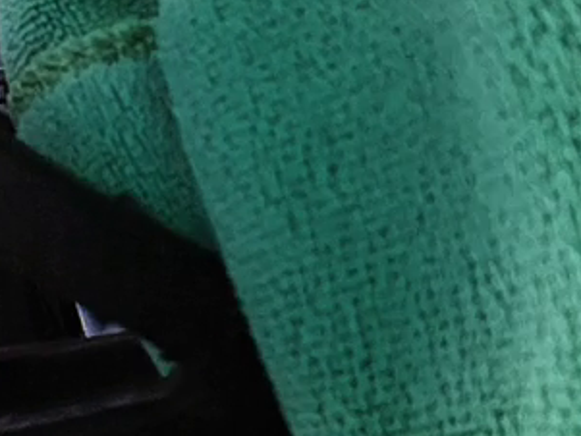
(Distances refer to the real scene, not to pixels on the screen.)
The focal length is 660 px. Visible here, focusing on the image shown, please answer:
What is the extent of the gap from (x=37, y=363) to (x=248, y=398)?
4.9 centimetres

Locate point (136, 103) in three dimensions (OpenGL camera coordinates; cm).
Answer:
(-1.7, 1.2, -7.0)

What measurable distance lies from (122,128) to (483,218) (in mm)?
41

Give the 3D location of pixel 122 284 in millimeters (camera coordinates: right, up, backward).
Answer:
(-16, -6, -61)

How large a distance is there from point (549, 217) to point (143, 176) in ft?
0.144

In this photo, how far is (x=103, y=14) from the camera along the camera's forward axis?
7.5 centimetres

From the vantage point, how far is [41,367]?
9.9cm

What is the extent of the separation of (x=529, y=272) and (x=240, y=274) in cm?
2.7

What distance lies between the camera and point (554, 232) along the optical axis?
0.145 feet

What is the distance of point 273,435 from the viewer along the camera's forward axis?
6.9cm

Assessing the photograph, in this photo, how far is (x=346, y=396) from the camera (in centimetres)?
5.8

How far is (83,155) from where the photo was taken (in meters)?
0.072

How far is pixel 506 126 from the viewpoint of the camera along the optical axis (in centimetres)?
4.5

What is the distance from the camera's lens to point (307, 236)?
0.057 meters

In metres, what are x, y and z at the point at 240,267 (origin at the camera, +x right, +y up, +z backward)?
(-0.005, -0.005, -0.062)

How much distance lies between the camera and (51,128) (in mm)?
73

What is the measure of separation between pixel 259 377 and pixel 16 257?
2.8 centimetres
